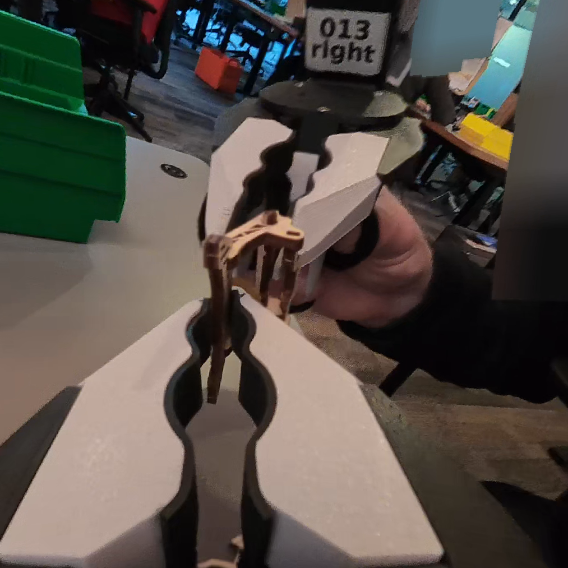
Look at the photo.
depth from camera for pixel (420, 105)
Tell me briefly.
268.5cm, roughly.
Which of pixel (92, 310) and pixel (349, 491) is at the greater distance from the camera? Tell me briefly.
I'd go with pixel (92, 310).
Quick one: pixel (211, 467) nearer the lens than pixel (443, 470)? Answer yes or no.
no
